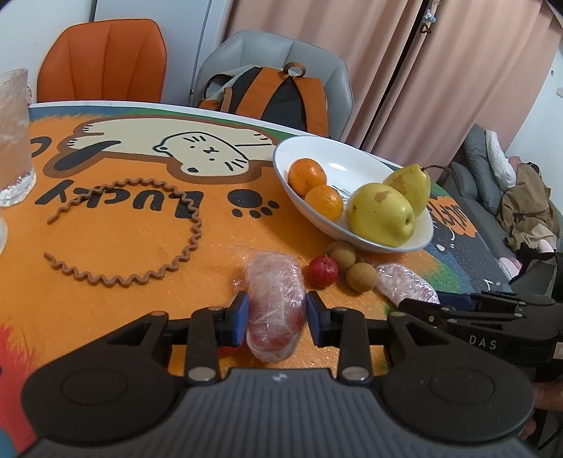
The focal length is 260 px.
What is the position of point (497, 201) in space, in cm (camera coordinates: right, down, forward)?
(168.2, -25.4, 148.4)

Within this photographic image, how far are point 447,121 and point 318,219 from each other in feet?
6.188

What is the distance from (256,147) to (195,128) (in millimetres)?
98

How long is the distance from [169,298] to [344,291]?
144 mm

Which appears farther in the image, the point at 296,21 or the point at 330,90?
the point at 296,21

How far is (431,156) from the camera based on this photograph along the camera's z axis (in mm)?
1685

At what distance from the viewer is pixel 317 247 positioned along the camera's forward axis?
249mm

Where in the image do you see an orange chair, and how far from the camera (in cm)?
(102, 60), 60.4 cm

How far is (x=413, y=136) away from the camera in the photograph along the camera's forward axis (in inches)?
60.95

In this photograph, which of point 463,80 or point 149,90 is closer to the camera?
point 149,90

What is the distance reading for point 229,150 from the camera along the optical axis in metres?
0.331

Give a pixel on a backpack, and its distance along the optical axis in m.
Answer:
[278, 95], 0.635 m

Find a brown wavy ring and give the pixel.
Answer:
(148, 233)

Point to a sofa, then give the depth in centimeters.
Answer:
[493,169], 149.2 centimeters

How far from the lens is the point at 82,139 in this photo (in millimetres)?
264

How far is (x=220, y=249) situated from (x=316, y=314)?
0.122 meters

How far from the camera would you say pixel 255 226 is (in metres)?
0.245

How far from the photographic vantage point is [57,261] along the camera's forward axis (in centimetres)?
15.0

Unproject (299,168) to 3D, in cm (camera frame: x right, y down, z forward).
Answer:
(2.1, -6.8, 26.5)

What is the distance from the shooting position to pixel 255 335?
0.131 m

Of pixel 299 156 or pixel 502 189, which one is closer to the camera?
pixel 299 156
